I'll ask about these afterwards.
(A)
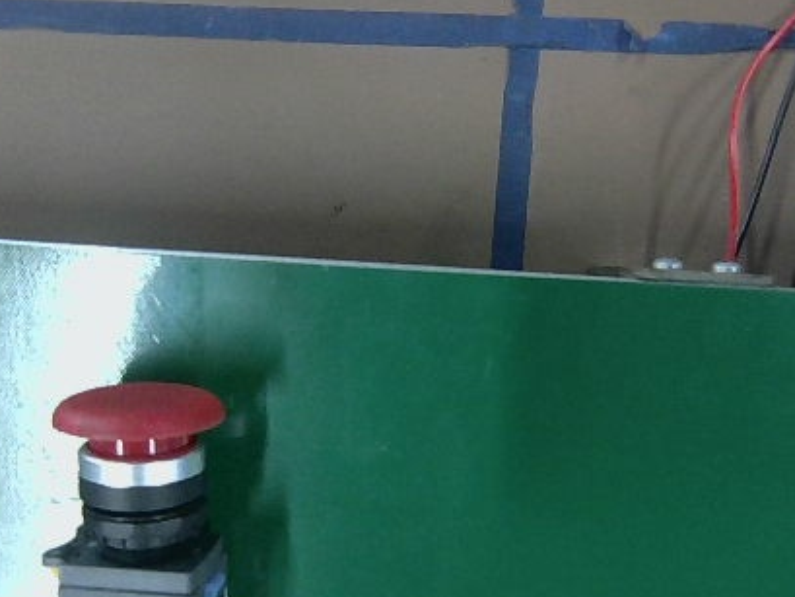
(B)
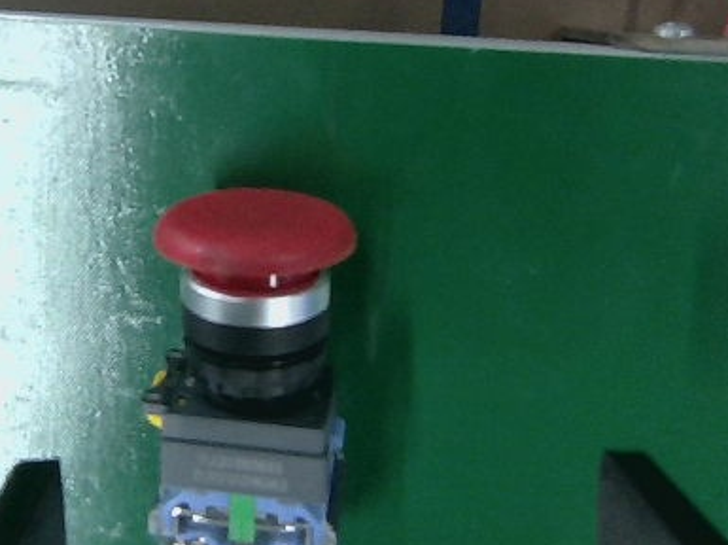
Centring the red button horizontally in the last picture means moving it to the right.
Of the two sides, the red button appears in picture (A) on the left.
